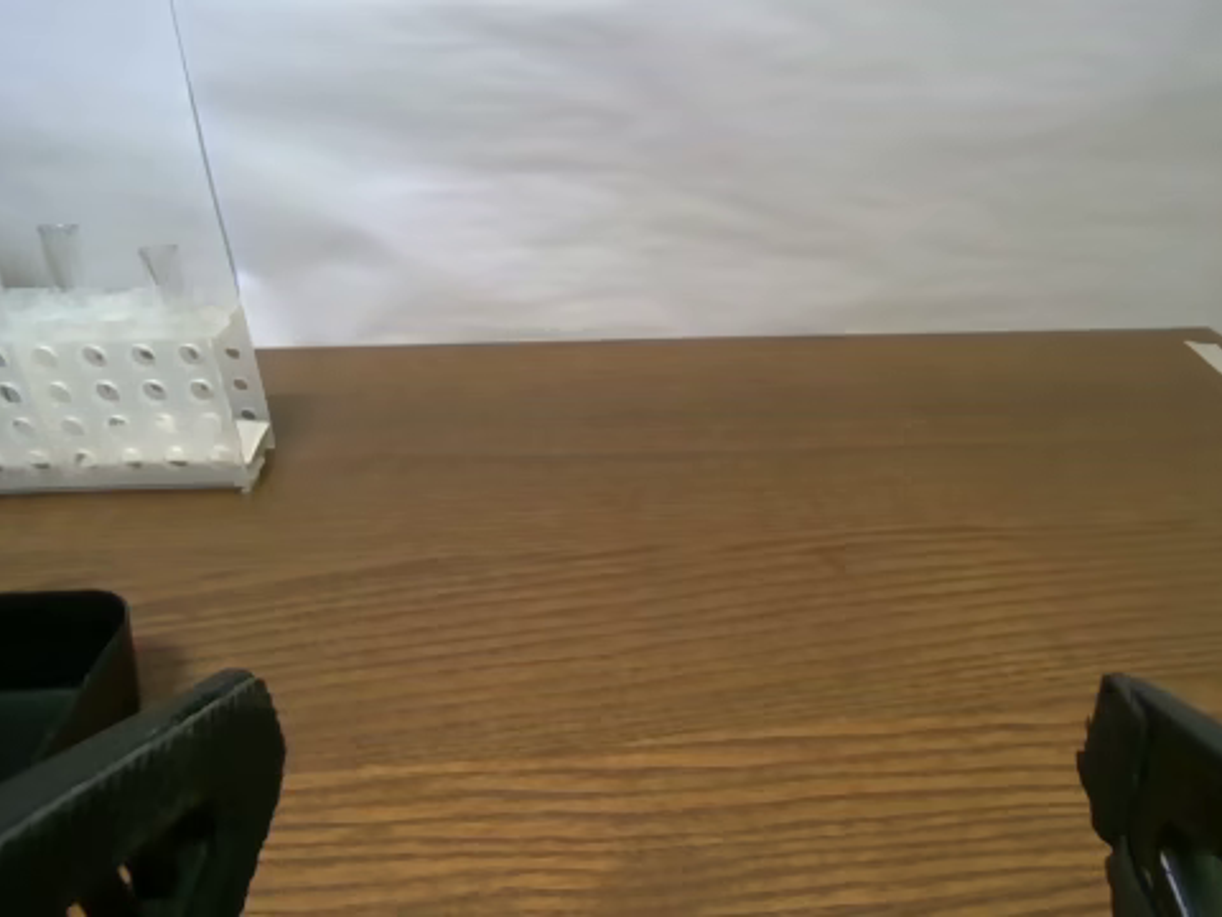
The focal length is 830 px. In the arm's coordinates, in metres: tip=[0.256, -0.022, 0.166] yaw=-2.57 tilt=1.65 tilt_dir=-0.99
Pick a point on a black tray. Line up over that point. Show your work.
Black tray: at (1, 671)
Spot straight below the gripper: below the picture
Gap right in the picture ≈ -0.265 m
Gap up in the picture ≈ 0.143 m
Picture right, in the arm's axes = (cos(yaw), sin(yaw)) = (cos(-2.57), sin(-2.57)) = (-0.841, -0.541)
Picture up, in the arm's axes = (-sin(yaw), cos(yaw)) = (0.541, -0.841)
Move = gap right × picture right + gap up × picture up = -0.265 × (-0.841, -0.541) + 0.143 × (0.541, -0.841) = (0.300, 0.023) m
New position = tip + move = (0.256, -0.022) + (0.300, 0.023) = (0.556, 0.001) m
Distance to move = √(0.300² + 0.023²) = 0.301 m
Lined up already (within 0.02 m)? 0.301 ≥ 0.02, so no
